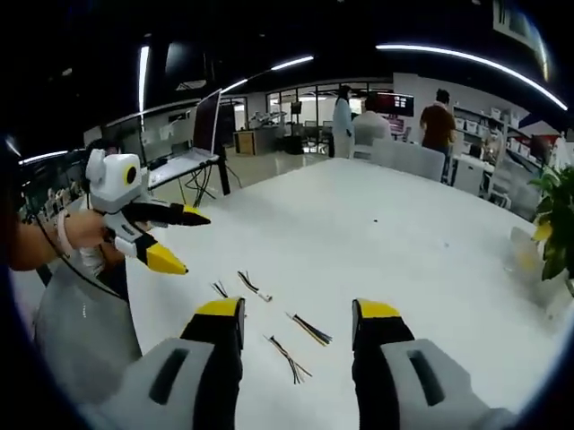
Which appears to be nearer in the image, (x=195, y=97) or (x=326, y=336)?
(x=326, y=336)

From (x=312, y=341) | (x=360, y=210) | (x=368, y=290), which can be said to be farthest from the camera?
(x=360, y=210)

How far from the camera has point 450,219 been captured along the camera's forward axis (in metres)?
0.454

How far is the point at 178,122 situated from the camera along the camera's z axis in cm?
440.1

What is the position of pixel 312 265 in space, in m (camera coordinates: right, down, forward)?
(0.038, 0.092, 0.357)

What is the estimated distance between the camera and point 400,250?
370mm

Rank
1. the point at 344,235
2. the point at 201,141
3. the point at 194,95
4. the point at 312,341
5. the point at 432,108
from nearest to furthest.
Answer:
the point at 312,341, the point at 344,235, the point at 201,141, the point at 432,108, the point at 194,95

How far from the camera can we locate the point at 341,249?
1.286ft

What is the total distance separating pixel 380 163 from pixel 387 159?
2.27 inches

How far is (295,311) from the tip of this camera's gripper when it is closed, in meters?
0.168

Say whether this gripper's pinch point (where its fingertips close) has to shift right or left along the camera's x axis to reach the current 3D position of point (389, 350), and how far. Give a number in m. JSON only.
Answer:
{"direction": "right", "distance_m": 0.027}

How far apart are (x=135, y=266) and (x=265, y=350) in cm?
39.3

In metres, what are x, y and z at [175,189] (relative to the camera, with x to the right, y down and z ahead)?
(-2.110, -0.515, 2.902)

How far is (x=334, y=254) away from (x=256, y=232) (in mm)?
200

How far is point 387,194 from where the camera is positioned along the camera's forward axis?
2.056ft

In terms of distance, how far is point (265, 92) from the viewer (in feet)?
17.419

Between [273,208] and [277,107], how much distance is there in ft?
19.395

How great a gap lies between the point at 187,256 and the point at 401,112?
4.317m

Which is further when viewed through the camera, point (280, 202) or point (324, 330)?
point (280, 202)

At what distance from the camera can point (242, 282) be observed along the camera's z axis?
0.325 m

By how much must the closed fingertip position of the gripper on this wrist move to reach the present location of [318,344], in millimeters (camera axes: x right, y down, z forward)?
(24, 119, 89)

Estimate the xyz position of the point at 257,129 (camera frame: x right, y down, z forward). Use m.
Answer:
(-0.917, -2.321, 4.510)

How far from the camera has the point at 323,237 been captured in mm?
433

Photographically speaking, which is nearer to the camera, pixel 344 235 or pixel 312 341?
pixel 312 341

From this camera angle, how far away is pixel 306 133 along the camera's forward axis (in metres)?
4.922

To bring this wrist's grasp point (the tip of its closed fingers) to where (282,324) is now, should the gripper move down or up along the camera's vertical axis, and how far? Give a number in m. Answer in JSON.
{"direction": "down", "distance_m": 0.103}

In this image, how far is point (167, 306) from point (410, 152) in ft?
3.868
